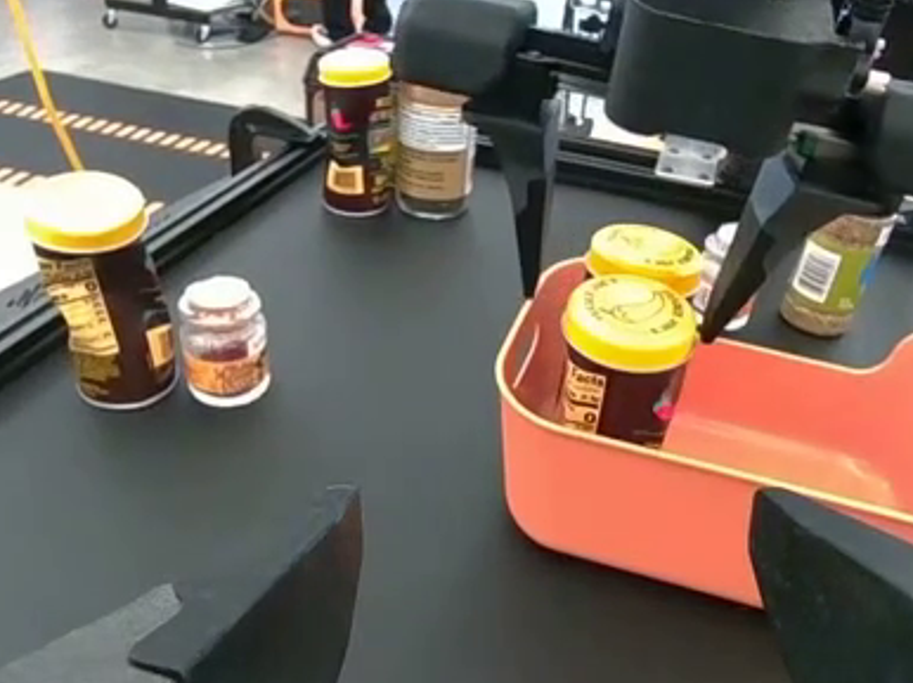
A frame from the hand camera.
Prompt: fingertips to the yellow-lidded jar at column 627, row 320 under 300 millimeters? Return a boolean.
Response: True

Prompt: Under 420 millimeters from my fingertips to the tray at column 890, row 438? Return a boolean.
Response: True

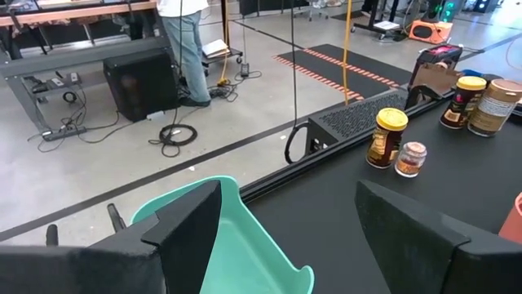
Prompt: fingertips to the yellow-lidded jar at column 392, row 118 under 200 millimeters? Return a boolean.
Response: False

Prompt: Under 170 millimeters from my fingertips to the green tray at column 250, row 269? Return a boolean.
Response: False

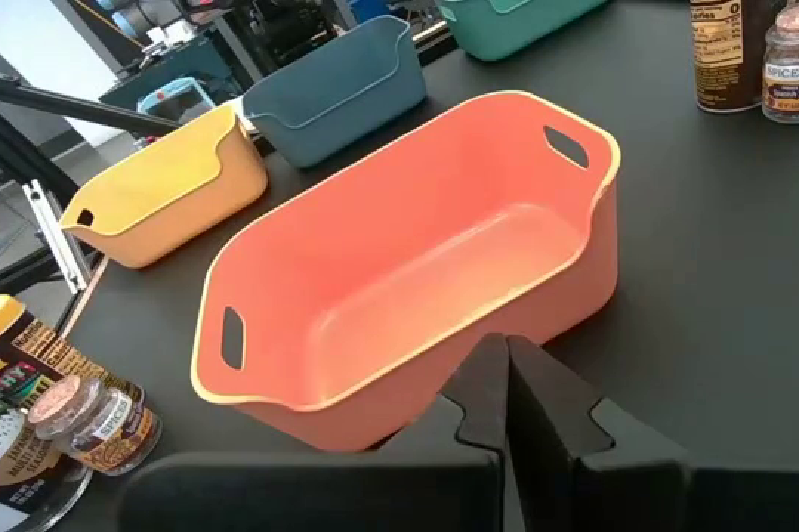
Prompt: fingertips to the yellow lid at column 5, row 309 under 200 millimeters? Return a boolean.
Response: False

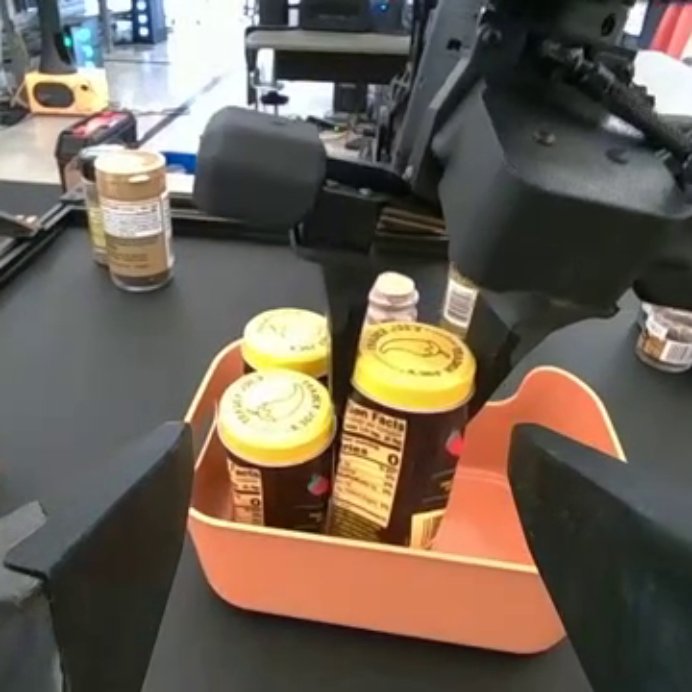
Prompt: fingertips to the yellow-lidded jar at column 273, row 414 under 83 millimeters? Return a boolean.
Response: False

